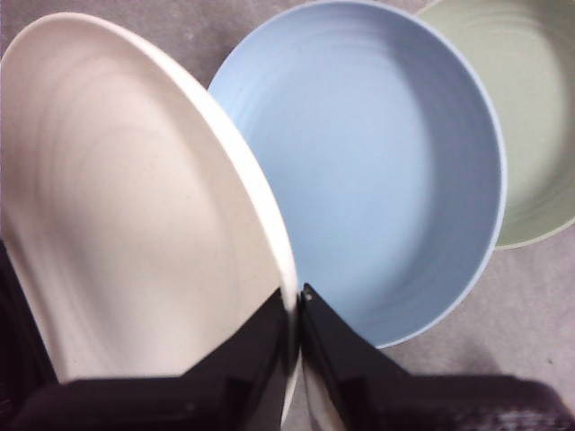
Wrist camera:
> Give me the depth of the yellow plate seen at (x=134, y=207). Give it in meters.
That's 0.172 m.
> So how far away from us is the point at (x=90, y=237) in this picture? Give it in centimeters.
The camera is 19.6 cm from the point at (x=90, y=237).
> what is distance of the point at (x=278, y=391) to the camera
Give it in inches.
Depth: 4.1 in.
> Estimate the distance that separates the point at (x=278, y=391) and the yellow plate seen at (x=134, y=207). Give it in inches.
That's roughly 4.1 in.
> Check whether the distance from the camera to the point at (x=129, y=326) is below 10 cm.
nope
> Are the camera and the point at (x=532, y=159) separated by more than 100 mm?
yep
